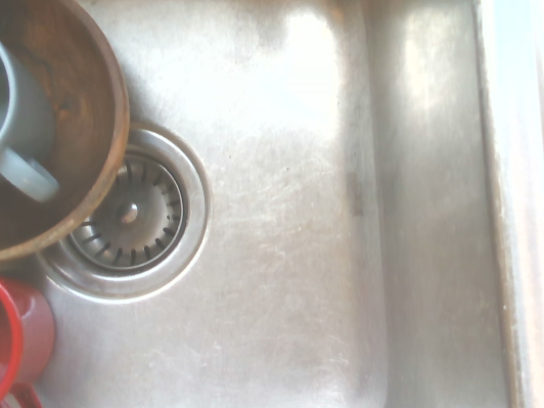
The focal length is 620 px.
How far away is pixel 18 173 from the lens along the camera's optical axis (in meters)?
0.336

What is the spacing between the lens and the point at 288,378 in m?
0.401

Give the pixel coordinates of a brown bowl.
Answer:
(75,103)

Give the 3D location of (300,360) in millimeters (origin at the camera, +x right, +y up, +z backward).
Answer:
(18, -101, -404)

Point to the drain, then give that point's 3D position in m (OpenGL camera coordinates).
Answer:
(128, 212), at (-0.095, -0.005, -0.410)

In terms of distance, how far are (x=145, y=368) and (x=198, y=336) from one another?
0.038 meters

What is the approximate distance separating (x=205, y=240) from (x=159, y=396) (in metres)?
0.102

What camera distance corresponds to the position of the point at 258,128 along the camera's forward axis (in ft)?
1.334

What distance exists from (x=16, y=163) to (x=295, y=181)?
16.8 cm

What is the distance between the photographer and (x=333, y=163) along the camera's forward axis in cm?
40.5

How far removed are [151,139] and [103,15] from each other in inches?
3.46

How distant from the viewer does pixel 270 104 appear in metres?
0.407

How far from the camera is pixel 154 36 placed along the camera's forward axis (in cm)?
40.9

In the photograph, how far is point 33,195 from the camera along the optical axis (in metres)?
0.344

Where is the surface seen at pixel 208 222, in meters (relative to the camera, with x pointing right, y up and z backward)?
(-0.042, -0.012, -0.405)

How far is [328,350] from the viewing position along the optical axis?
40.5 centimetres
